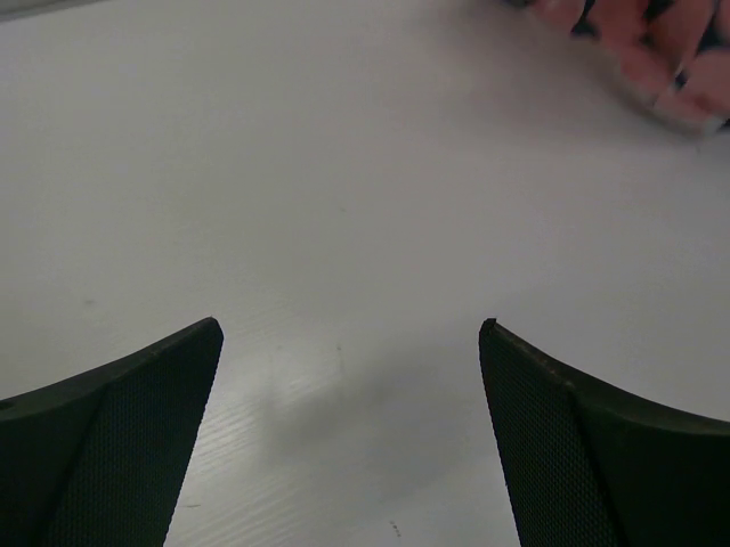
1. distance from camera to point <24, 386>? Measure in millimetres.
Roughly 321 millimetres
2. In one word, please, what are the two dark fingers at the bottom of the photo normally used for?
Gripping
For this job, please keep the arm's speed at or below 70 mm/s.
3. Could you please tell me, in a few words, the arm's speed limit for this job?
70 mm/s
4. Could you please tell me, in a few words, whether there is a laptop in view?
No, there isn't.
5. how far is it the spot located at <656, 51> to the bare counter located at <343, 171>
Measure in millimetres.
Roughly 324 millimetres
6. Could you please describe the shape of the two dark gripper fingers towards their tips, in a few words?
Tapered to a point
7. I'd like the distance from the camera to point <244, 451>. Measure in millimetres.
Roughly 327 millimetres
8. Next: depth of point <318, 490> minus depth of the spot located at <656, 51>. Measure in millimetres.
Roughly -101 millimetres
